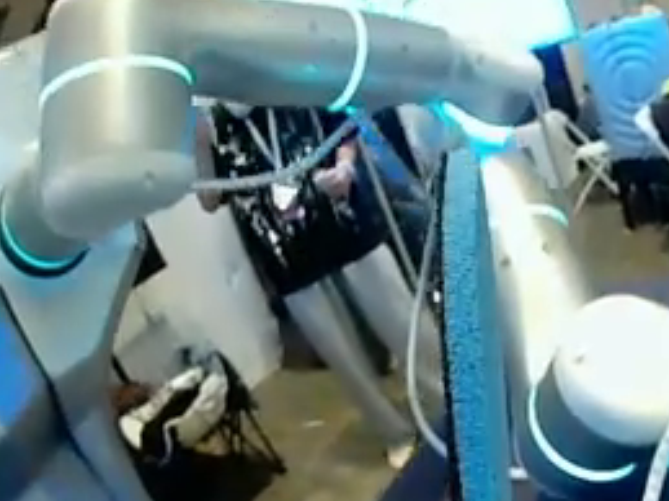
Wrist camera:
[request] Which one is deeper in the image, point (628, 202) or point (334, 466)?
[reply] Point (628, 202)
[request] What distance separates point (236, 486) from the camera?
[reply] Around 229 cm
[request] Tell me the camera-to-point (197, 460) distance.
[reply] Around 229 cm
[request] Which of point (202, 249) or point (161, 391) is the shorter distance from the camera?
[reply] Point (161, 391)
